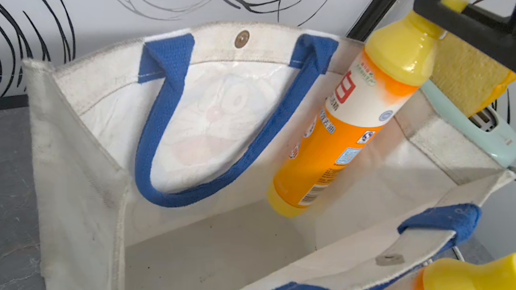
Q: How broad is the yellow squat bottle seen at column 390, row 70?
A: Best guess: 5.0 cm.
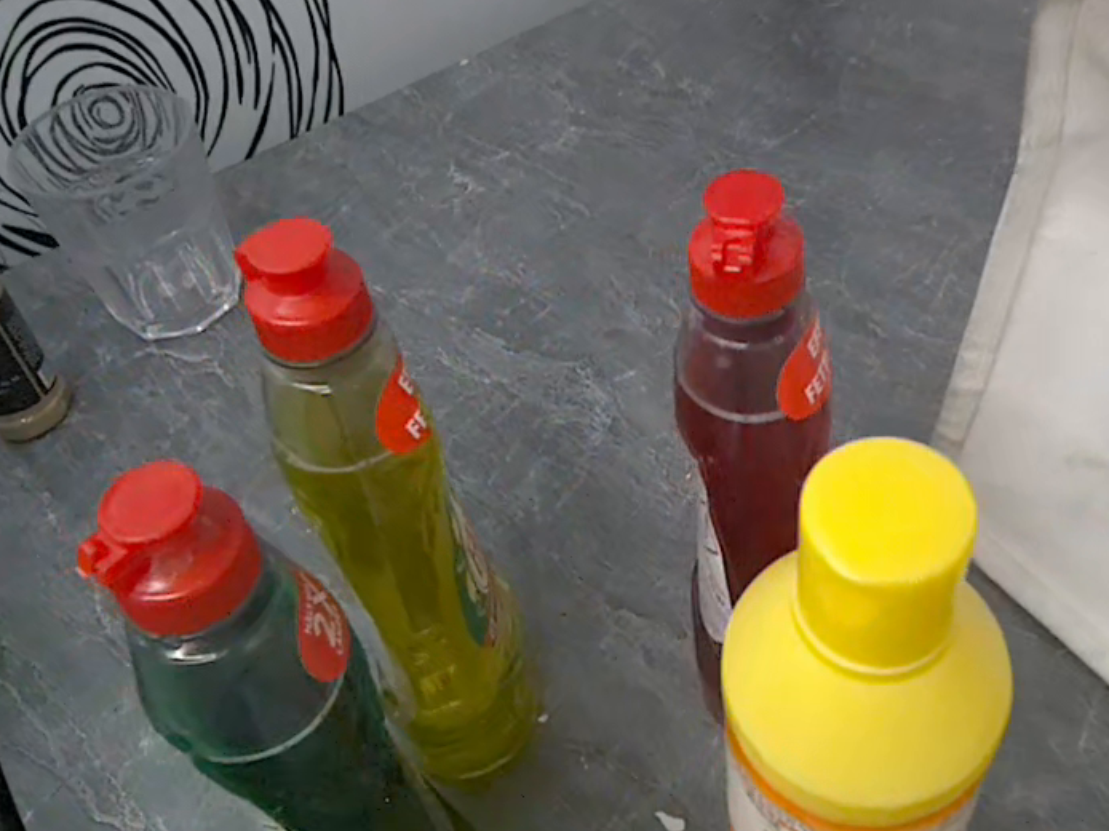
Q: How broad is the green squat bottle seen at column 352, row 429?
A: Best guess: 3.8 cm.
